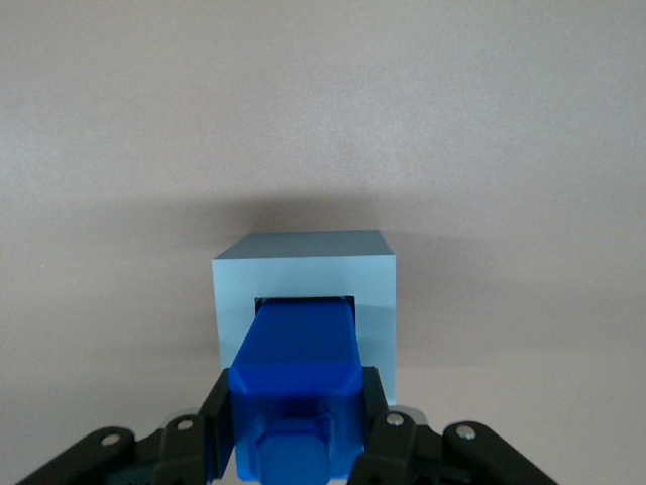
Find the real distance, not the image one, between the point at (258, 412) and the point at (30, 454). Give it in inches. Tell me briefly.

Straight line: 11.5 inches.

I need to know: is the point at (471, 49) over 4 inches from the camera? Yes or no?

yes

How far away does the point at (222, 220) sit from the point where this was shot (inches)? Tell me briefly.

10.5 inches from the camera.

Farther one, the point at (154, 360) or the point at (258, 412)? Answer in a sentence.

The point at (154, 360) sits farther back.

Is distance camera to the point at (413, 271) smaller than 20 inches? Yes or no?

yes

